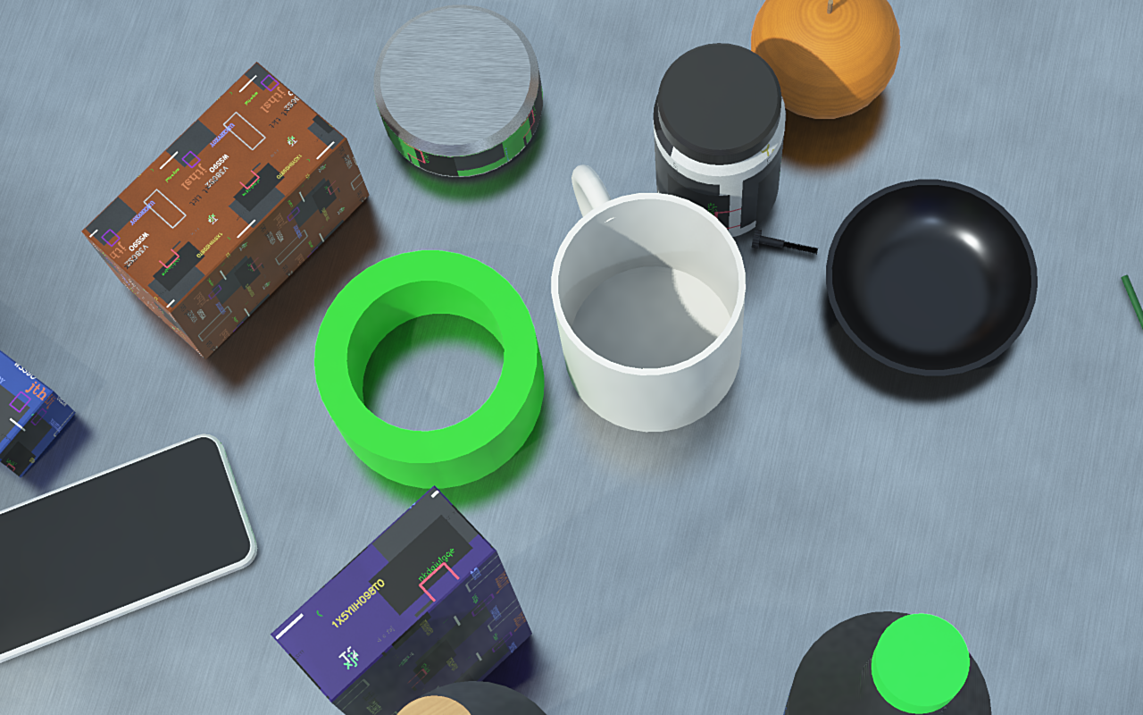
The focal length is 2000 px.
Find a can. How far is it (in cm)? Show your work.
Pixel: (459, 90)
Edge pixels: (377, 107), (539, 74)
Span in pixels = √((539 - 377)² + (107 - 74)²) = 165 px
Actual span ≈ 8.4 cm
Depth = focal length × actual span / span in pixels = 2000 × 8.4 / 165 = 101.8 cm
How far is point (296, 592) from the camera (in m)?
0.975
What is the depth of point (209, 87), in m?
1.063
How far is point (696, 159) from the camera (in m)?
0.930
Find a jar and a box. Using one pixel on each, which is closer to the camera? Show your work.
Jar: pixel (721, 133), depth ≈ 92.2 cm
Box: pixel (408, 614), depth ≈ 78.2 cm
Comparison: 78.2 < 92.2
Closer: box
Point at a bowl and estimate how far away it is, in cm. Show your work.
Pixel: (931, 277)
Edge pixels: (826, 277), (1037, 277)
Span in pixels = 1037 - 826 = 211 px
Actual span ≈ 10.2 cm
Depth = focal length × actual span / span in pixels = 2000 × 10.2 / 211 = 96.7 cm
